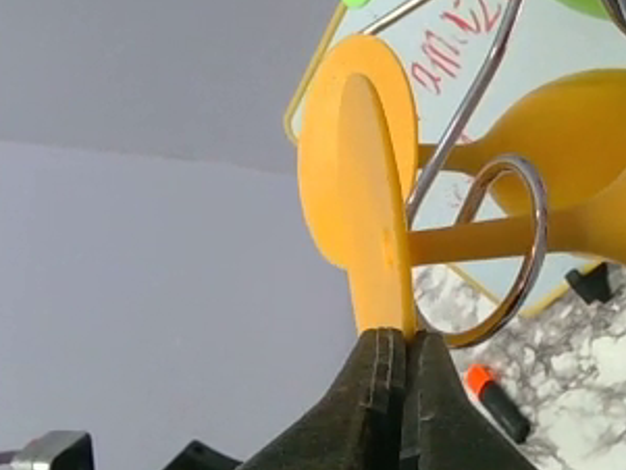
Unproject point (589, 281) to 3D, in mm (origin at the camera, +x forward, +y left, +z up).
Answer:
(631, -221, -38)

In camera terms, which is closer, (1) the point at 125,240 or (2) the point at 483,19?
(2) the point at 483,19

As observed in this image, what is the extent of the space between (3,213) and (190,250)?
0.22 metres

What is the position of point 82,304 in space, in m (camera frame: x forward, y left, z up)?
(1.019, 0.270, -0.083)

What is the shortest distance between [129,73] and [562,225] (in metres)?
0.79

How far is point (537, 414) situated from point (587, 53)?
1.157ft

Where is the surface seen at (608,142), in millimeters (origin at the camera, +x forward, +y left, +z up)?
(288, -108, 34)

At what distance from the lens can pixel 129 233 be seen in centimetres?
106.9

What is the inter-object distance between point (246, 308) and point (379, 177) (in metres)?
0.93

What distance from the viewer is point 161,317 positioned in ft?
3.42

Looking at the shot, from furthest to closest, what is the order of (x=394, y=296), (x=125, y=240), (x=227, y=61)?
(x=125, y=240) > (x=227, y=61) > (x=394, y=296)

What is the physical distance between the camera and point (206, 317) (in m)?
1.06

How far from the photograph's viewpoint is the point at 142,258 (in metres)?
1.06

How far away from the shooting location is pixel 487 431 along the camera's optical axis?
0.294ft

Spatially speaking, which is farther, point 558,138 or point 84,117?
point 84,117

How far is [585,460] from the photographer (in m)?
0.65

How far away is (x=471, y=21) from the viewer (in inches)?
21.72

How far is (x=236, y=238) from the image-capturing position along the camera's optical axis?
111.1 cm

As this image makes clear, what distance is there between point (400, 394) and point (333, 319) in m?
1.01

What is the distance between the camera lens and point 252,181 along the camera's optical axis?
1.15 meters

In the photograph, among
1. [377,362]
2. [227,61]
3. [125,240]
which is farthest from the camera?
[125,240]

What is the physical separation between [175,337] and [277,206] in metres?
0.23

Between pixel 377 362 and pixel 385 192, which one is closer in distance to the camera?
pixel 377 362
